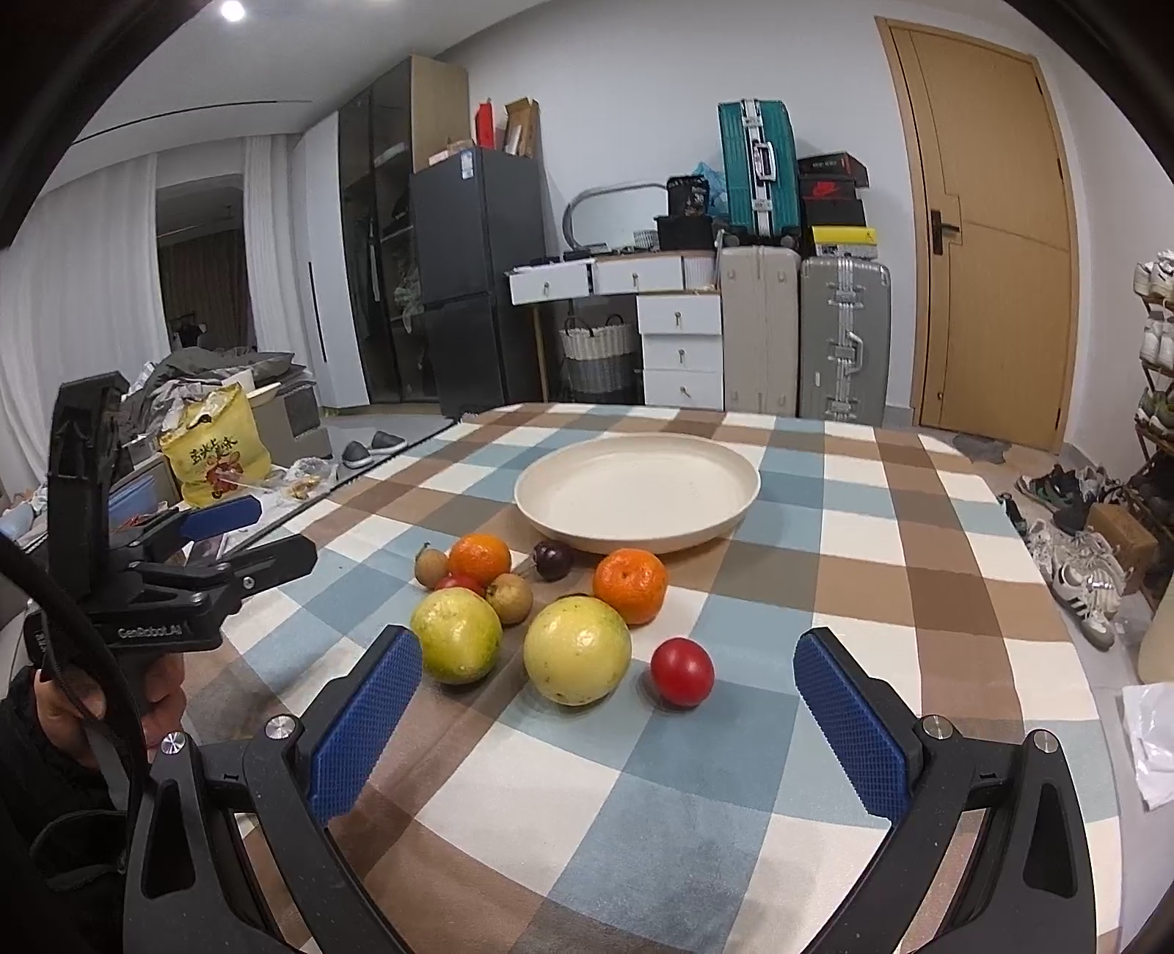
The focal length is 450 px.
To end up at the yellowish-brown round fruit at <577, 650>, does the white plate at <650, 492> have to move farther from the camera or closer to it? -> Closer
Does the yellowish-brown round fruit at <577, 650> measure under 3 centimetres across? -> No
In camera terms, the target is the white plate at <650, 492>: what left/right, up/down and forward/back move should the yellow bag at <234, 459> make to get there? -> Right 106.0 centimetres, then down 11.5 centimetres, then back 43.8 centimetres
In the picture, is the yellowish-brown round fruit at <577, 650> further left or further right than the yellow bag at <234, 459>? -> Right
Which direction on screen, down or up, brings the yellowish-brown round fruit at <577, 650> to the yellow bag at <234, 459>? -> Up
